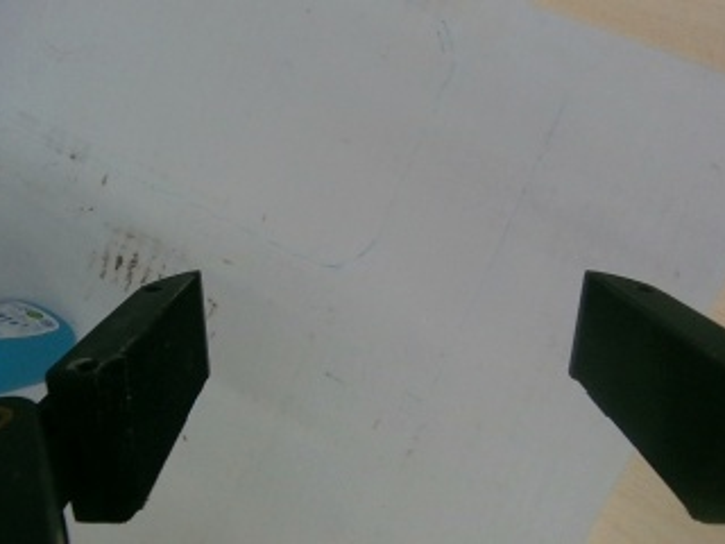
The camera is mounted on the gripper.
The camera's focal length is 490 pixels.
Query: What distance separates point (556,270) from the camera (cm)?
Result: 30.3 centimeters, roughly.
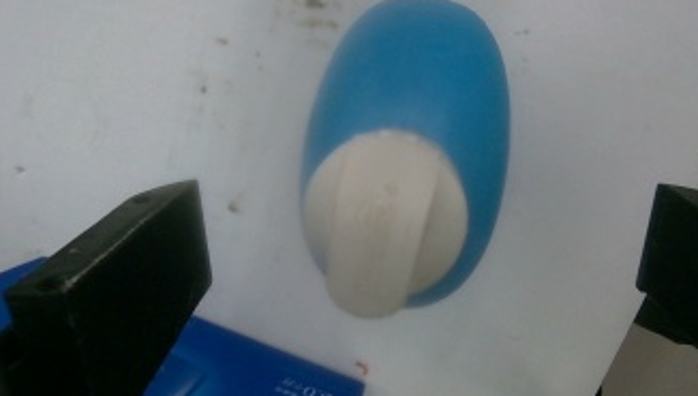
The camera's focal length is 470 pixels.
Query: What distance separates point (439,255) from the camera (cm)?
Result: 9.0 centimeters, roughly.
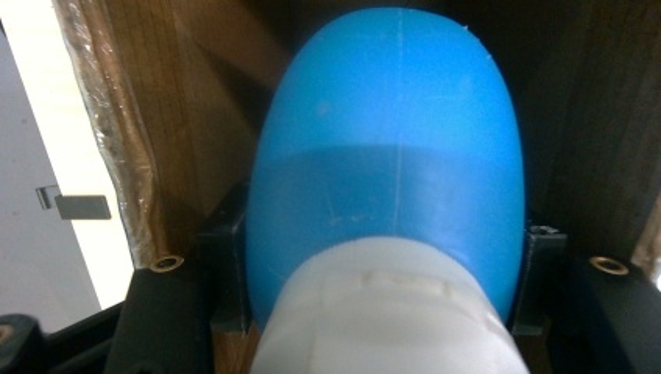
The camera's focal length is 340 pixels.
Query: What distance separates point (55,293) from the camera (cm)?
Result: 98.8 centimeters, roughly.
